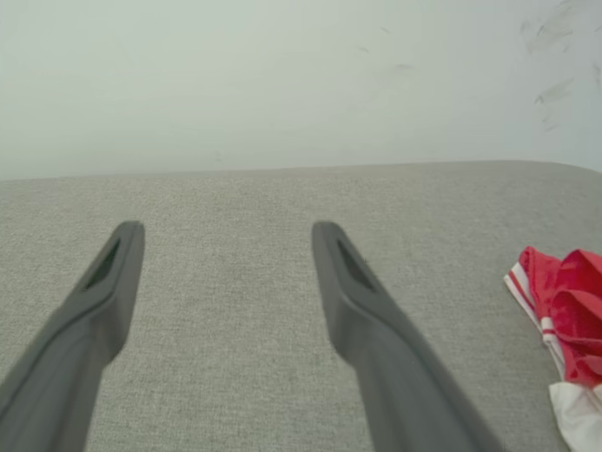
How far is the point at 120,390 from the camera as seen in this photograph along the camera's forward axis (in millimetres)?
253

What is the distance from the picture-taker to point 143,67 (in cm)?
59.0

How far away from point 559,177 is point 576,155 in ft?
0.809

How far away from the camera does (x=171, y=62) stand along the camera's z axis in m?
0.588

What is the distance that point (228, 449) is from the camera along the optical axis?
232mm

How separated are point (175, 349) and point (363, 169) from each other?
0.323m

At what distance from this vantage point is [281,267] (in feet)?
1.145

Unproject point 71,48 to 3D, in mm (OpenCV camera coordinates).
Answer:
(-336, -264, 568)

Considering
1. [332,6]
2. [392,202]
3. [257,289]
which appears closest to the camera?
[257,289]

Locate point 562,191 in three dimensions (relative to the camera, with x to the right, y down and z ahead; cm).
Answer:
(25.4, -3.5, 46.1)

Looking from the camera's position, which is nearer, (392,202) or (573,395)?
(573,395)

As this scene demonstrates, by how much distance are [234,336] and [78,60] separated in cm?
52.0

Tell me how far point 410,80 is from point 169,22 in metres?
0.345

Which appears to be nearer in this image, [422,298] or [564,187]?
[422,298]

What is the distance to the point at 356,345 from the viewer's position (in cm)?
8.5

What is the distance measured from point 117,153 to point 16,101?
181 millimetres

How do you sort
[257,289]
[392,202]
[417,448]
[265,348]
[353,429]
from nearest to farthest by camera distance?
[417,448]
[353,429]
[265,348]
[257,289]
[392,202]

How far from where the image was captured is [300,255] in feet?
1.184

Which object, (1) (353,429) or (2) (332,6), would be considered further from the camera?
(2) (332,6)

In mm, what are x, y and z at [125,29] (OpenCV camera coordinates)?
(-246, -280, 558)

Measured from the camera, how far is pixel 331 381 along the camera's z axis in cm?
26.8

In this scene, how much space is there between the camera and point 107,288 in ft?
0.252

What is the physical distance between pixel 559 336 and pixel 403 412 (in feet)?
0.837
